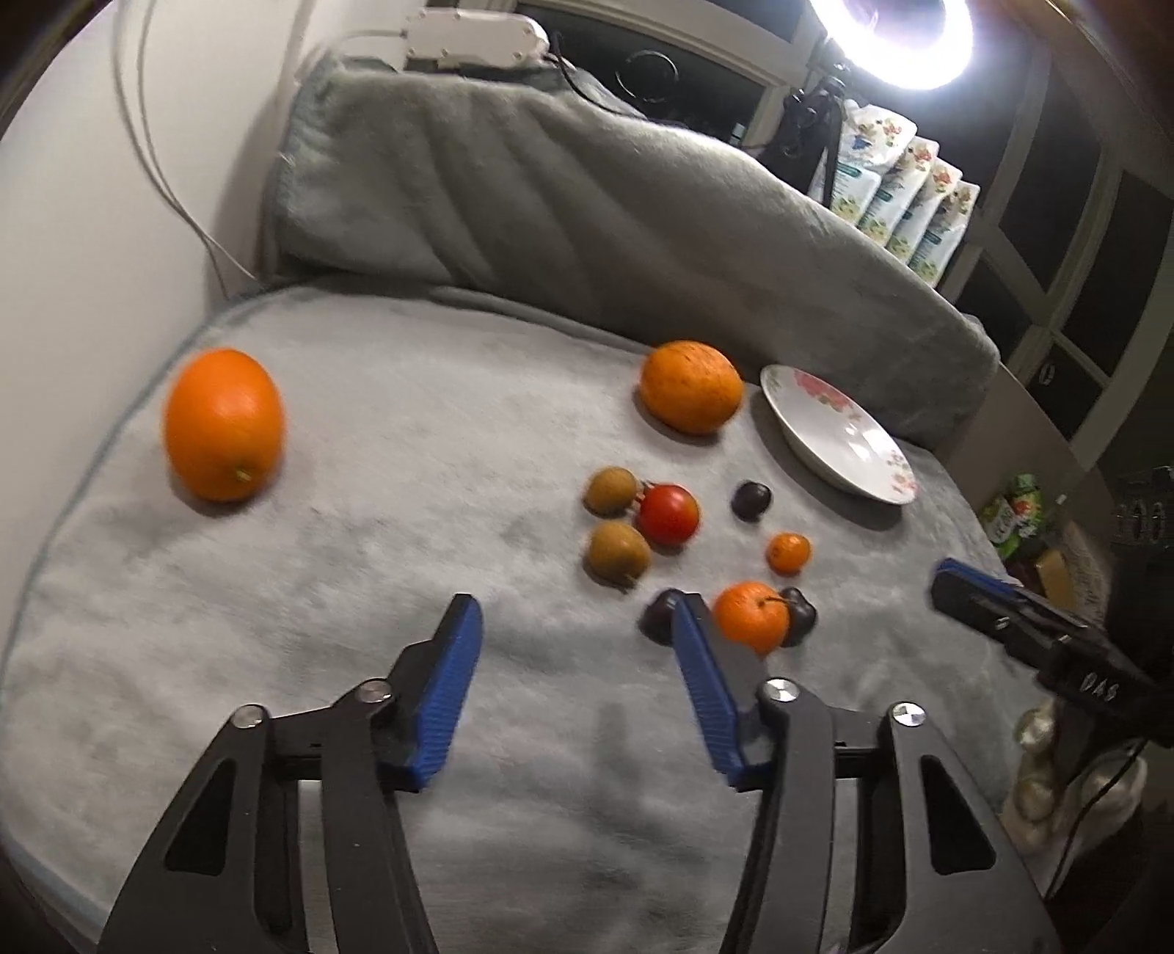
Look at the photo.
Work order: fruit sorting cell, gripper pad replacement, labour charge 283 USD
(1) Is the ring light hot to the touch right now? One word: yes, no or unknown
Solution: Unknown
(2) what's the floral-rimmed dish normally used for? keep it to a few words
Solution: Serving food
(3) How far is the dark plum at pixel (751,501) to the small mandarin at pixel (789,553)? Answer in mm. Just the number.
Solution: 41
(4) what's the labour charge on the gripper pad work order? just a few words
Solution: 283 USD
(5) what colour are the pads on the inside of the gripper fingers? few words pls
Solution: Blue
